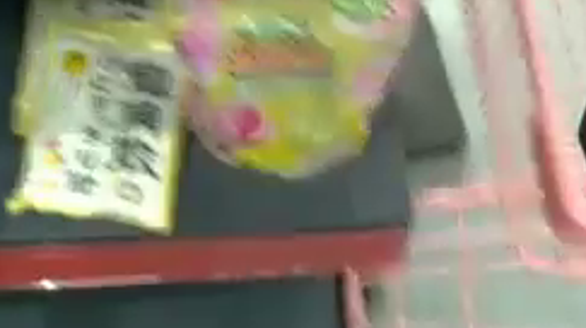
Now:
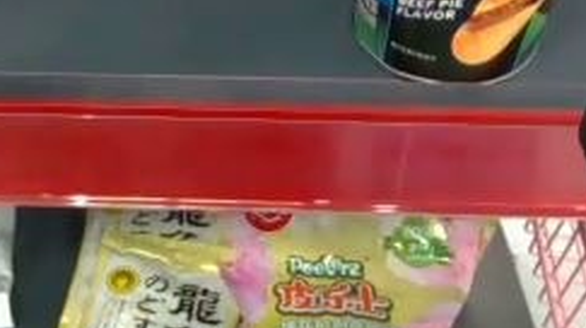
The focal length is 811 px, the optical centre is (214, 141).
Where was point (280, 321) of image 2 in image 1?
[233, 85]
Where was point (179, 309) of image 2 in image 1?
[132, 85]
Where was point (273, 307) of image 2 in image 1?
[226, 72]
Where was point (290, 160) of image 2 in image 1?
out of view
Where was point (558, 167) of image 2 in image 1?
out of view
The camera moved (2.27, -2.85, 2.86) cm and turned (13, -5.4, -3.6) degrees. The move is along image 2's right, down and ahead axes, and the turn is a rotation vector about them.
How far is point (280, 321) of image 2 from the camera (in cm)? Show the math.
Same point in image 1: (233, 85)
Lens distortion: small
Without the rotation = (233, 85) rotated by (-13, 5.4, 3.6) degrees = (308, 274)
Disparity in y = 274 - 321 = -47 px
Pixels from centre = 274 - 141 = 133 px
Depth = (focal length * move down - pixels from centre * move ahead) / disparity = (811 * (-2.85) - 133 * 2.86) / (-47) = (-2311.35 - 380.38) / (-47) = -2691.73 / (-47) = 57.3 cm
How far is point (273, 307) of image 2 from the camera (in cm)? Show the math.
Same point in image 1: (226, 72)
Lens distortion: small
Without the rotation = (226, 72) rotated by (-13, 5.4, 3.6) degrees = (302, 260)
Disparity in y = 260 - 307 = -47 px
Pixels from centre = 260 - 141 = 119 px
Depth = (focal length * move down - pixels from centre * move ahead) / disparity = (811 * (-2.85) - 119 * 2.86) / (-47) = (-2311.35 - 340.34) / (-47) = -2651.69 / (-47) = 56.4 cm
